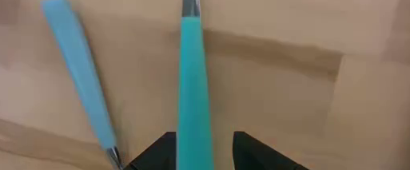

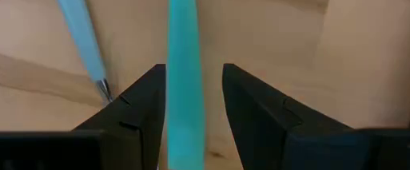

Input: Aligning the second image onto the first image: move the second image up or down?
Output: down
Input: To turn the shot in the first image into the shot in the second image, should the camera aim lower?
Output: yes
